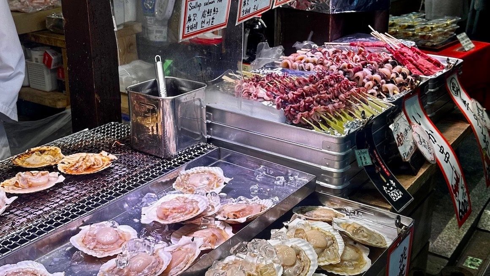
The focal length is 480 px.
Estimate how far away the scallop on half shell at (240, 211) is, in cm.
188.3
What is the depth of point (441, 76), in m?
3.262
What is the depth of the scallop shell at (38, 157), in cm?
216.6
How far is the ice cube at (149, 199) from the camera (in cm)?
200.2
